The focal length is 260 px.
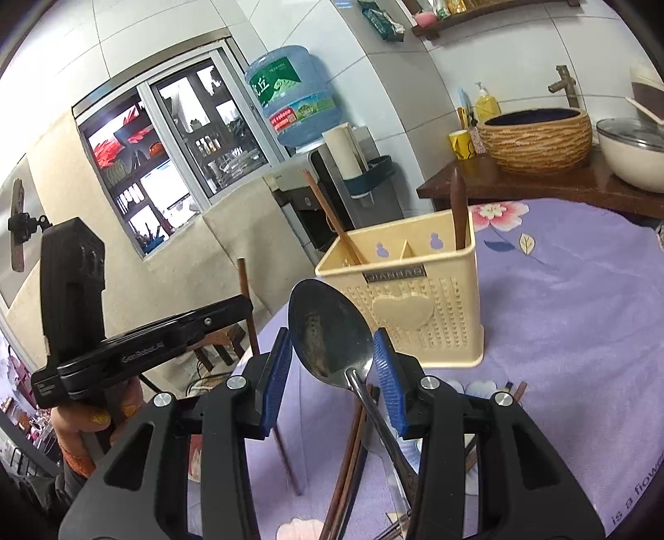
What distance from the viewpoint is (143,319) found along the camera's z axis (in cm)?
82.0

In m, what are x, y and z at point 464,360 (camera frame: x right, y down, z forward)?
(0.142, 0.097, 0.236)

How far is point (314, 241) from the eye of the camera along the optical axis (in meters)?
1.13

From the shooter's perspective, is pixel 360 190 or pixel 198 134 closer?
pixel 360 190

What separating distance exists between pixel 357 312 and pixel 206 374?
674mm

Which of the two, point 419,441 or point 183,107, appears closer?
point 419,441

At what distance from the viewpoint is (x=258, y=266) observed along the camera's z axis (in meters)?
1.05

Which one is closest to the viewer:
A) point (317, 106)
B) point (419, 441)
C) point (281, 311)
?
point (419, 441)

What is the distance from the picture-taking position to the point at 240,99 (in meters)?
0.89

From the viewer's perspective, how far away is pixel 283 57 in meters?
0.63

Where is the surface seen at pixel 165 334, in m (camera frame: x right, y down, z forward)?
(-0.085, 0.033, 0.109)

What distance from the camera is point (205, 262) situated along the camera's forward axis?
93.3 centimetres

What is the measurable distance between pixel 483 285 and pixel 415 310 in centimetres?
17.4

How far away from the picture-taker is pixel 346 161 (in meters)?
0.72

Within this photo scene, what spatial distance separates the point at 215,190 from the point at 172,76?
0.60 metres

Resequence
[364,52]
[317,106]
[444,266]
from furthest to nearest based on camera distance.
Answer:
[317,106], [364,52], [444,266]

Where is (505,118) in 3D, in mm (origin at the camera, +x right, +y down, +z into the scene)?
(588, -511, 602)

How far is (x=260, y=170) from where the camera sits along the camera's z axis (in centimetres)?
102.2

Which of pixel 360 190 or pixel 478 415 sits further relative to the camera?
pixel 360 190

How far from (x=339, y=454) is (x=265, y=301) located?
3.059 feet

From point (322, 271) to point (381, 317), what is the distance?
7.1 centimetres

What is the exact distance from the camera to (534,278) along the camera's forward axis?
270 millimetres

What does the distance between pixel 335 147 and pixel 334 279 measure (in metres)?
0.60
